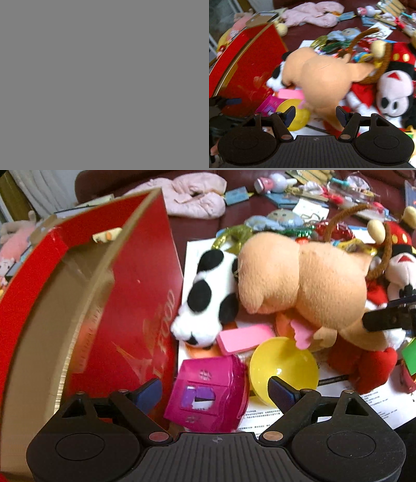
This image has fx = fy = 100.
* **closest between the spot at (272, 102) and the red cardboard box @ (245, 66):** The red cardboard box @ (245, 66)
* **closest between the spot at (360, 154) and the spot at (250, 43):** The spot at (360, 154)
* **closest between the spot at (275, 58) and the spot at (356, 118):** The spot at (356, 118)
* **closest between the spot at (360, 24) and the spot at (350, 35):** The spot at (350, 35)
